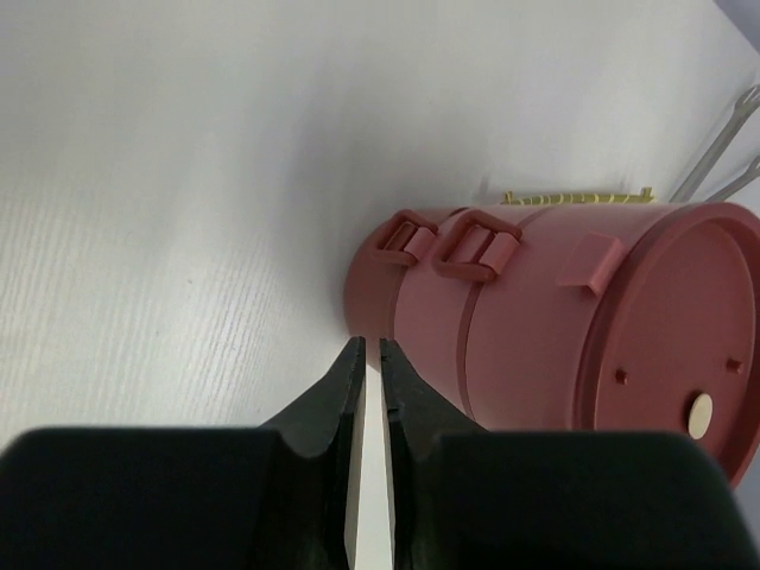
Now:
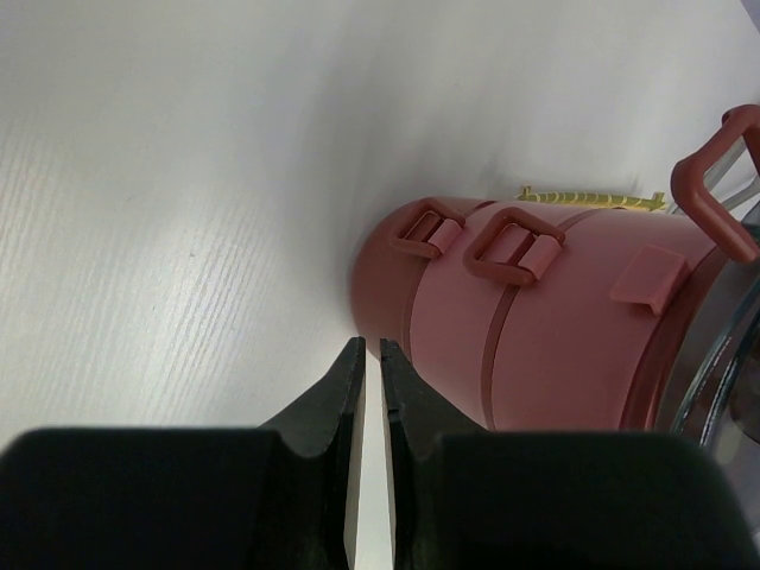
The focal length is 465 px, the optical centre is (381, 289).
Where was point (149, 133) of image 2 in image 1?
[143, 172]
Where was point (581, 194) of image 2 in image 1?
[566, 195]
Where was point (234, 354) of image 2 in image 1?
[236, 372]
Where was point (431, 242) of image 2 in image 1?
[407, 250]
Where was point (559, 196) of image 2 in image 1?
[544, 199]
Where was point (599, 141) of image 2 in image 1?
[580, 143]
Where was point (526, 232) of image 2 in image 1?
[487, 231]
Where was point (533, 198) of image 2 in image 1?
[515, 203]
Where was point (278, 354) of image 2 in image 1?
[279, 370]
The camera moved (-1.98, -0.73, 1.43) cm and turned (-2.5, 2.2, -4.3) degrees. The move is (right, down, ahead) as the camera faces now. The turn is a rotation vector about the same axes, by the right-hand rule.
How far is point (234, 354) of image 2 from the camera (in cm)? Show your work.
Same point in image 1: (236, 372)
Lens distortion: small
Without the rotation = (236, 372) rotated by (2.5, -2.2, 4.3) degrees = (212, 340)
Parallax in x = 212 - 234 = -22 px
Pixels from centre = 212 - 381 = -169 px
Depth = (focal length * move right - pixels from centre * move ahead) / parallax = (465 * (-1.98) - (-169) * 1.43) / (-22) = (-920.7 - (-241.67)) / (-22) = -679.03 / (-22) = 30.9 cm
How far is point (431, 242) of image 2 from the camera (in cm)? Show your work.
Same point in image 1: (407, 250)
Lens distortion: small
Without the rotation = (407, 250) rotated by (2.5, -2.2, 4.3) degrees = (393, 231)
Parallax in x = 393 - 431 = -38 px
Pixels from centre = 393 - 381 = 12 px
Depth = (focal length * move right - pixels from centre * move ahead) / parallax = (465 * (-1.98) - 12 * 1.43) / (-38) = (-920.7 - 17.16) / (-38) = -937.86 / (-38) = 24.7 cm
